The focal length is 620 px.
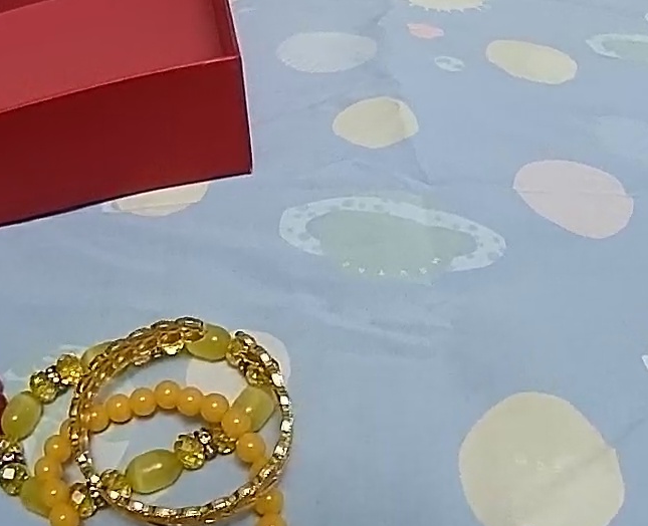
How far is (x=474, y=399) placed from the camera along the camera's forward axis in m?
0.168

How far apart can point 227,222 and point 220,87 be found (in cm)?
4.7

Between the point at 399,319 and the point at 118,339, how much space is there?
8.5 cm

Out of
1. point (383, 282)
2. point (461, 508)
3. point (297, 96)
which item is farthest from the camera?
point (297, 96)

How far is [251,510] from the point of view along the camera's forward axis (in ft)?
0.480

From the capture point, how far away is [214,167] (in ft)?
0.741

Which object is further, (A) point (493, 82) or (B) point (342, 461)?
(A) point (493, 82)

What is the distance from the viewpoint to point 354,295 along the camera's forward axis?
0.631 feet

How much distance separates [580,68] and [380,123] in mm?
126

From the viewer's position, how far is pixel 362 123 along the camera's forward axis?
25.4 centimetres

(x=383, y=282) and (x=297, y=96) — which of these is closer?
(x=383, y=282)

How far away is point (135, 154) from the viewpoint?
0.213m

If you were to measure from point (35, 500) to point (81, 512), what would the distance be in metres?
0.015

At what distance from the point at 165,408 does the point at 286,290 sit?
53 mm

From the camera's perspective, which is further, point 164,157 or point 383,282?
point 164,157

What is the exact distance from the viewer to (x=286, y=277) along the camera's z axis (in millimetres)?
197

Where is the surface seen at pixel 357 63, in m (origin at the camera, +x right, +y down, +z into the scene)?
(0.017, -0.096, 0.290)

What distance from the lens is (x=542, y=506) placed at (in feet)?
0.479

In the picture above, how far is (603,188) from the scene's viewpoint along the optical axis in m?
0.231

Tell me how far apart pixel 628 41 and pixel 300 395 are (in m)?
0.301

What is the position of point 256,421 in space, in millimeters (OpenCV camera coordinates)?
(-18, 42, 160)

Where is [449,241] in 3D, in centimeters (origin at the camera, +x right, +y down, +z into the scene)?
(4.2, -0.8, 20.9)

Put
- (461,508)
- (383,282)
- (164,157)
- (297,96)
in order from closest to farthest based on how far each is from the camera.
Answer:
(461,508) → (383,282) → (164,157) → (297,96)
